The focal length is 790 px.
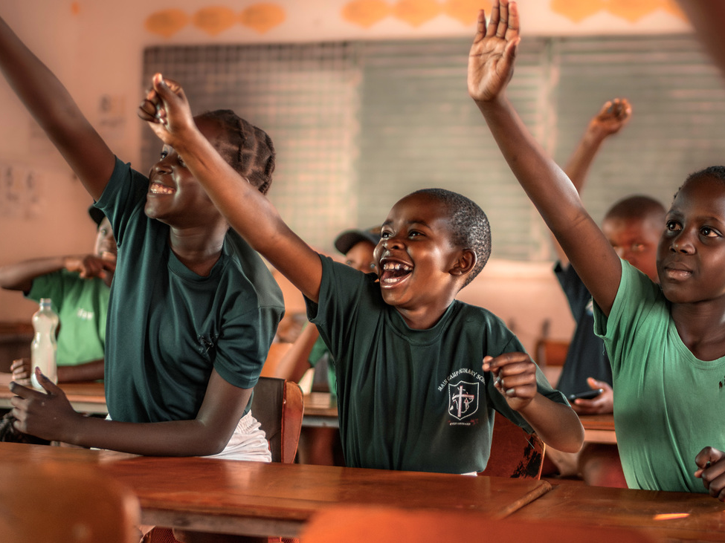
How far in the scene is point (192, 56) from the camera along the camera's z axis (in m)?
5.21

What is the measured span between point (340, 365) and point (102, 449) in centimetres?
52

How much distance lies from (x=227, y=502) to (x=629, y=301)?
34.4 inches

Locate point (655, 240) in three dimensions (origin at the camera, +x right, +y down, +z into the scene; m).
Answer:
(1.17, -0.13, 3.21)

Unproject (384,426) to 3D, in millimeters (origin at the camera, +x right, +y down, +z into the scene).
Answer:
(46, 320, 1630)

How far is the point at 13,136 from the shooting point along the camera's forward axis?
4585mm

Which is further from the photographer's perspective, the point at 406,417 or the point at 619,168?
the point at 619,168

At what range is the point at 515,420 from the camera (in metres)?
1.67

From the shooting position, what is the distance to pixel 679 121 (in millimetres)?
4675

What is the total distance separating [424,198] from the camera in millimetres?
1809

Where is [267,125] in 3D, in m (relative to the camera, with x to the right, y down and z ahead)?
(-0.62, -0.96, 5.16)

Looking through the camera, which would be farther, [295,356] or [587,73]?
[587,73]

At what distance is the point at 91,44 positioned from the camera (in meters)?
5.31

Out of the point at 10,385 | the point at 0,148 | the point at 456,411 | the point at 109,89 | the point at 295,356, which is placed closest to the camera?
the point at 10,385

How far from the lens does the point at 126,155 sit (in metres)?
5.23

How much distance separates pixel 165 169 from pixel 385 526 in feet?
3.88

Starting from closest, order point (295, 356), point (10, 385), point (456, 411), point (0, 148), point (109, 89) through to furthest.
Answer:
point (10, 385), point (456, 411), point (295, 356), point (0, 148), point (109, 89)

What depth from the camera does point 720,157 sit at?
463 cm

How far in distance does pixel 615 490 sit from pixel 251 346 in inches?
30.2

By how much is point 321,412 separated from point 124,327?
3.42 feet

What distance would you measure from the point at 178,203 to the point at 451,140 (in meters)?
3.39

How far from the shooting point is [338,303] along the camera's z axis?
169 cm

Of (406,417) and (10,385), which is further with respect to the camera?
(406,417)
